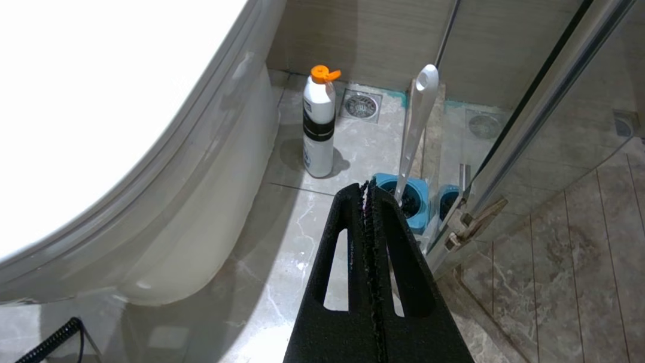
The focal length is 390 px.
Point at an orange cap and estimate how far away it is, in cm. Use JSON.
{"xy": [321, 75], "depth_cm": 65.3}
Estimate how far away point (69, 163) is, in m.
0.332
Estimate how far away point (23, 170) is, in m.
0.329
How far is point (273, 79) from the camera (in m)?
0.981
